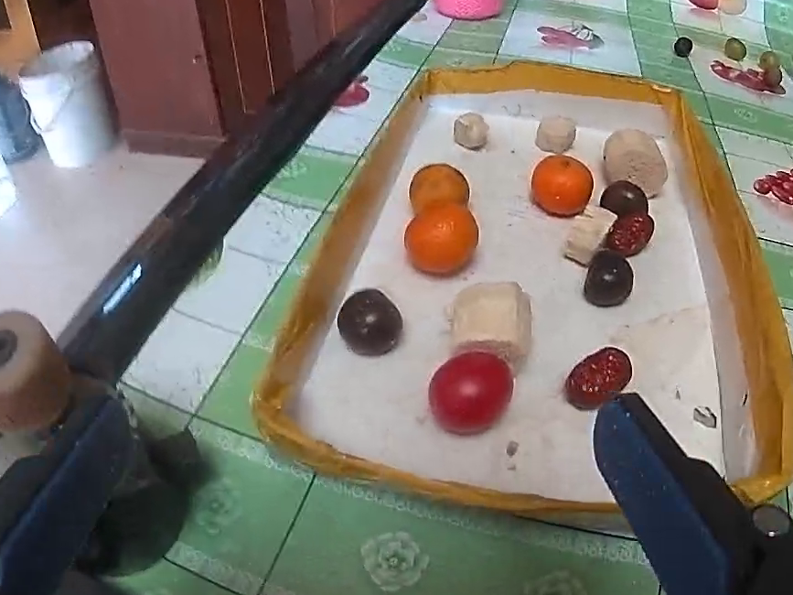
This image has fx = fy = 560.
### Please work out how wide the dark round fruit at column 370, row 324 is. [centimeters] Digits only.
3

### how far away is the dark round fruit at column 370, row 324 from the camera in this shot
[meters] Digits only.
0.23

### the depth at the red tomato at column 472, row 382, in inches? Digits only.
8

